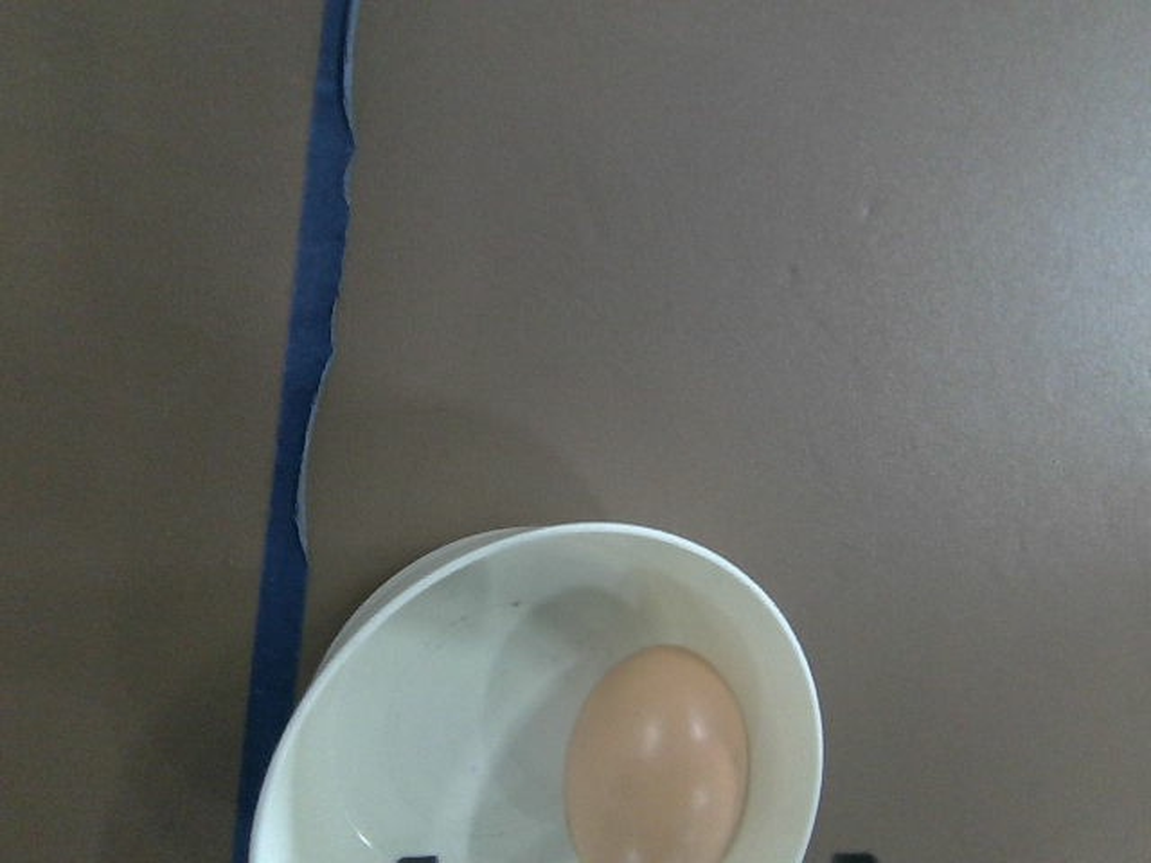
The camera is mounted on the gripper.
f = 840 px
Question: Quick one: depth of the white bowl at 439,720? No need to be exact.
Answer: 0.20m

